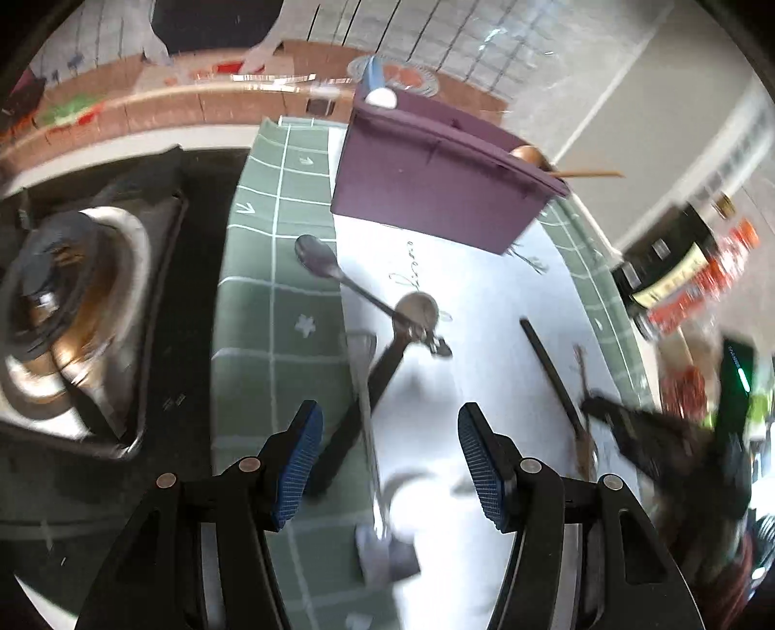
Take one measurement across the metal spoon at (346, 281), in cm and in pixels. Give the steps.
True size ~ 13.1 cm
Edges: (296, 240), (436, 353)
Size in the image = sqrt((436 - 296)**2 + (353 - 240)**2) = 180 px
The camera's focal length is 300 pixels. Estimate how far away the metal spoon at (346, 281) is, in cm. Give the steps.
Depth = focal length * true size / size in the image = 300 * 13.1 / 180 = 21.8 cm
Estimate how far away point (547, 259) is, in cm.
33.0
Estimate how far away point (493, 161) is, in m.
0.183
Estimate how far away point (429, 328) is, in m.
0.217
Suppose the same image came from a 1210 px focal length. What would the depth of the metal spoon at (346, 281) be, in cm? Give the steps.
Depth = focal length * true size / size in the image = 1210 * 13.1 / 180 = 88.1 cm
